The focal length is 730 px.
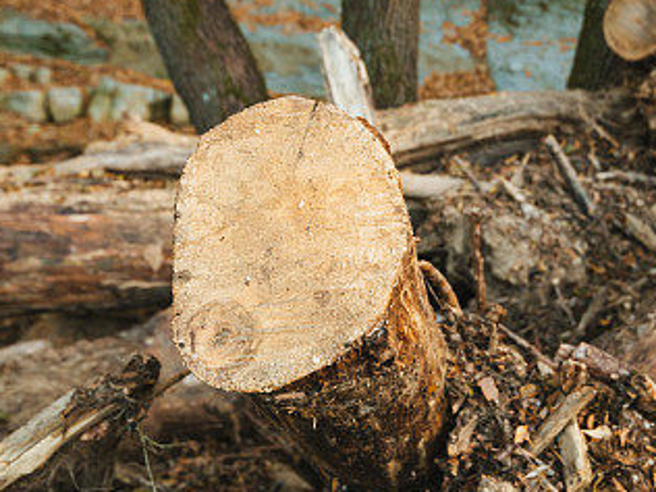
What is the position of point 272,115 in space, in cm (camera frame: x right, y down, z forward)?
(-11, -29, 161)

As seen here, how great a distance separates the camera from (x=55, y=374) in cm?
320

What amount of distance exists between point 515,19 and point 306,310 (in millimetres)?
6623

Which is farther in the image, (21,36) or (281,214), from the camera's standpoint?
(21,36)

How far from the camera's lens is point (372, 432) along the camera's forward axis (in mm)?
1642

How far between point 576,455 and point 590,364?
0.86 feet

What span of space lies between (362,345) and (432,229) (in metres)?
1.42

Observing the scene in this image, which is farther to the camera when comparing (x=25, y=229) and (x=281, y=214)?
(x=25, y=229)

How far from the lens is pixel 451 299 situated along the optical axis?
2.01 m

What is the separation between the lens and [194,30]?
4.21m

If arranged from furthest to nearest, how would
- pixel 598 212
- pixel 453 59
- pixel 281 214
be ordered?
1. pixel 453 59
2. pixel 598 212
3. pixel 281 214

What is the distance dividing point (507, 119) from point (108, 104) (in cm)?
482

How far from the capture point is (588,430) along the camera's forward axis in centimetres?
182

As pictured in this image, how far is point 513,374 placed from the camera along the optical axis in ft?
6.30

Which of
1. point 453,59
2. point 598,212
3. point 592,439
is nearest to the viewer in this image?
point 592,439

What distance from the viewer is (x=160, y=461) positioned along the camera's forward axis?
110 inches

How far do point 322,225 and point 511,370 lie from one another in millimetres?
762

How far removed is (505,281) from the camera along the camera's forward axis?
264 centimetres

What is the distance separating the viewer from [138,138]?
3605 mm

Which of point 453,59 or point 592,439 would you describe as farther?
point 453,59

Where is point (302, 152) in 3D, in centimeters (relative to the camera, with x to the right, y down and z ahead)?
(-4, -20, 156)

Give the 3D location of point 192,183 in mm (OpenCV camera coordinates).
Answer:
(-263, -135, 1582)

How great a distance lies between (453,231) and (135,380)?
1231 millimetres
